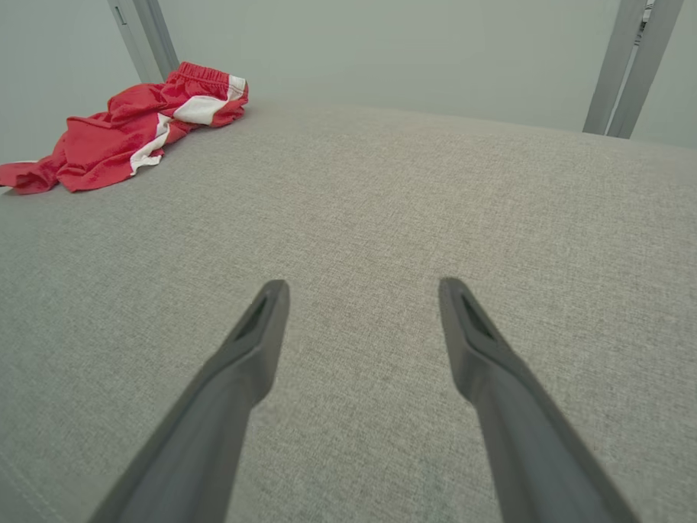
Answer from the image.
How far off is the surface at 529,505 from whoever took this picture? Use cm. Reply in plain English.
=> The distance from the camera to the surface at 529,505 is 6.0cm.
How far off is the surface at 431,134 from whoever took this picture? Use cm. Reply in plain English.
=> The distance from the camera to the surface at 431,134 is 38.1cm.
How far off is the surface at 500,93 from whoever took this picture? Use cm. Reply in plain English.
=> The distance from the camera to the surface at 500,93 is 66.0cm.
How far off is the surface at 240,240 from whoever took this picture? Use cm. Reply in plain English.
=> The distance from the camera to the surface at 240,240 is 27.7cm.
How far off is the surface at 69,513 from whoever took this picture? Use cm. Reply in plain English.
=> The distance from the camera to the surface at 69,513 is 18.0cm.
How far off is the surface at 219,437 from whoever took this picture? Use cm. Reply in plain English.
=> The distance from the camera to the surface at 219,437 is 6.7cm.
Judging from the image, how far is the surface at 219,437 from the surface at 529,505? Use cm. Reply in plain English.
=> A straight line from the surface at 219,437 to the surface at 529,505 would be 5.3cm long.
